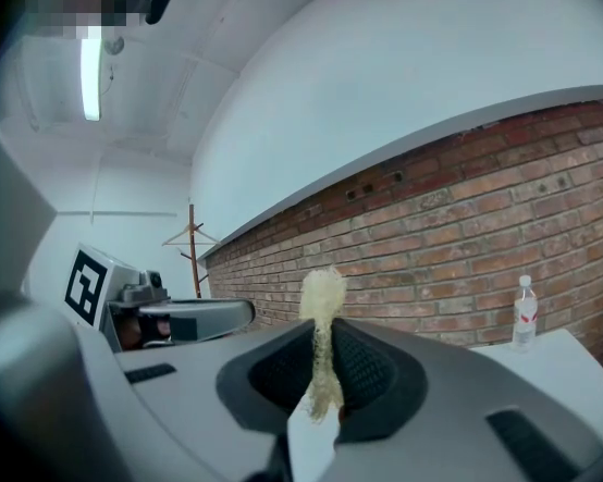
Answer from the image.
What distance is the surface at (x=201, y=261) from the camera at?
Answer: 2.23 metres.
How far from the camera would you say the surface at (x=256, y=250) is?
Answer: 1.16 metres.
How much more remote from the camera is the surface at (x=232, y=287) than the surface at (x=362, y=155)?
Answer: 1.09 metres.
